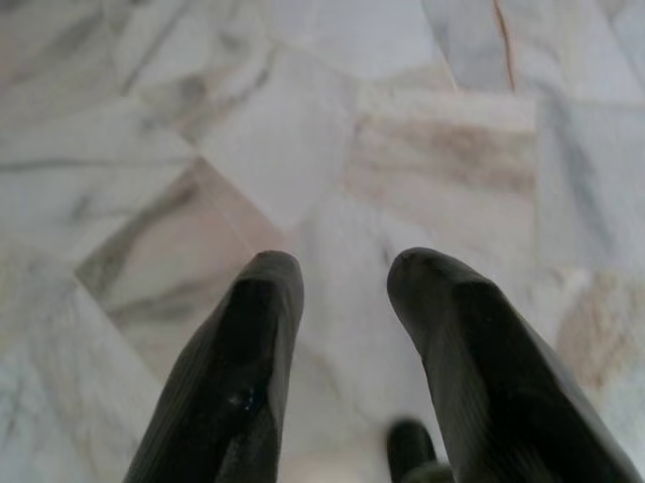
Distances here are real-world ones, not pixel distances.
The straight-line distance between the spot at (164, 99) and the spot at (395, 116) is 476 millimetres.
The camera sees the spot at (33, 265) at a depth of 803 millimetres.
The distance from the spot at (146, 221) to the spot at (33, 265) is 241 millimetres.
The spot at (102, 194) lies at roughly 820 millimetres from the camera.
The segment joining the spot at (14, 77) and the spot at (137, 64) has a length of 276 millimetres.
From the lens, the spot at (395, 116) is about 787 millimetres away.
